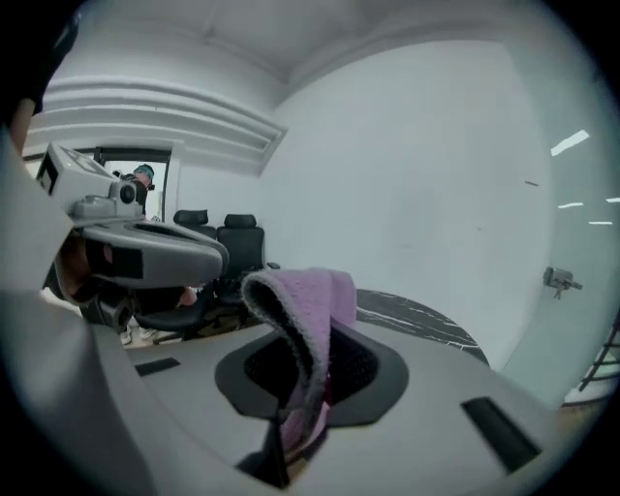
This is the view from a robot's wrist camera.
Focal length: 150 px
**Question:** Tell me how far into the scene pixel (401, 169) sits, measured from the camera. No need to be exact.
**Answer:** Roughly 27 inches.

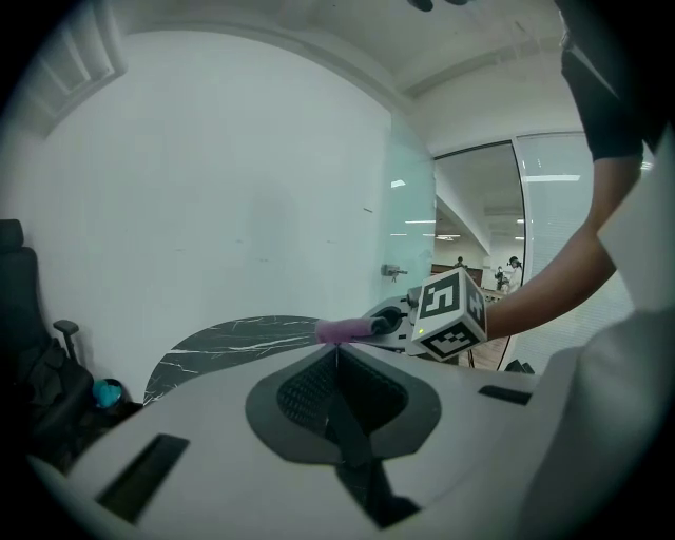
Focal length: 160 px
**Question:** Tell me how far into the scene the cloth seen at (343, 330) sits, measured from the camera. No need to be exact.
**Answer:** Roughly 10 inches.

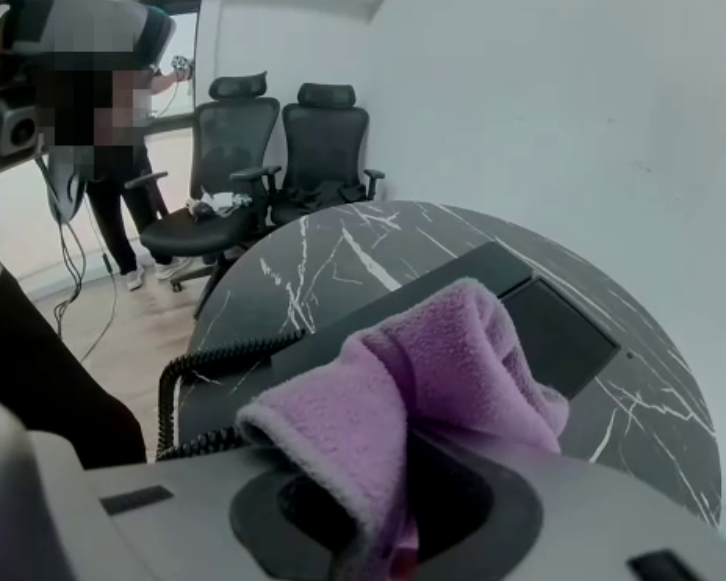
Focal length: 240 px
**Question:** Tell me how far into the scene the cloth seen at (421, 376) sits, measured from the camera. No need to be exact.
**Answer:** Roughly 4 inches.

